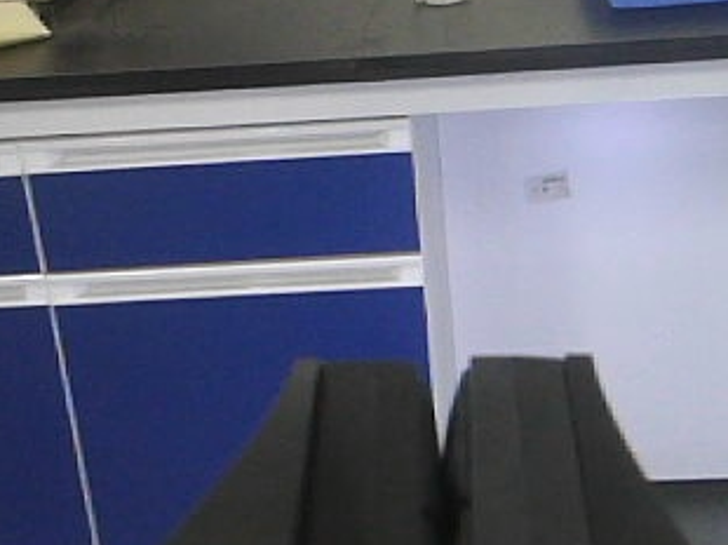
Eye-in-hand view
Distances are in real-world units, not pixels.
Between pixel x=501, y=214 and pixel x=132, y=463, the distance is 0.56 m.
Depth-wise, of pixel x=386, y=416 and pixel x=12, y=440, the nearer is pixel x=386, y=416.
Pixel x=163, y=435 lies at roughly 1.28 m from the camera.
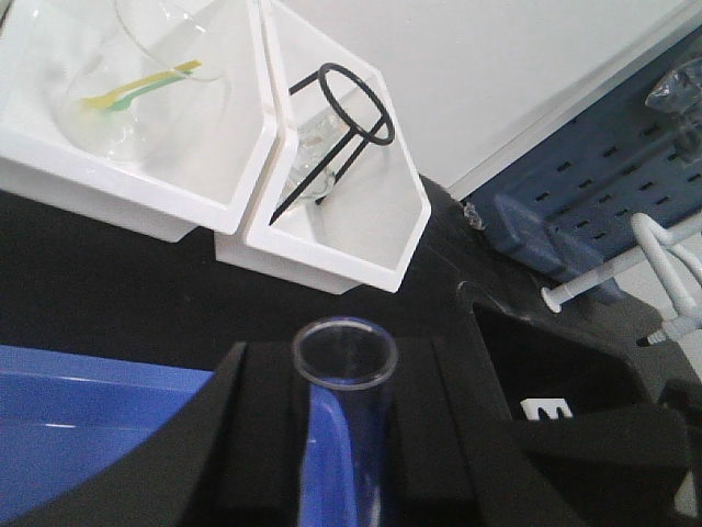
Between pixel x=178, y=477 and pixel x=475, y=19, the distance is 0.62 m.
Depth-wise, of pixel x=178, y=477 and pixel x=55, y=440, the nearer is pixel x=178, y=477.
Pixel x=355, y=99 lies at roughly 0.54 m from the camera.
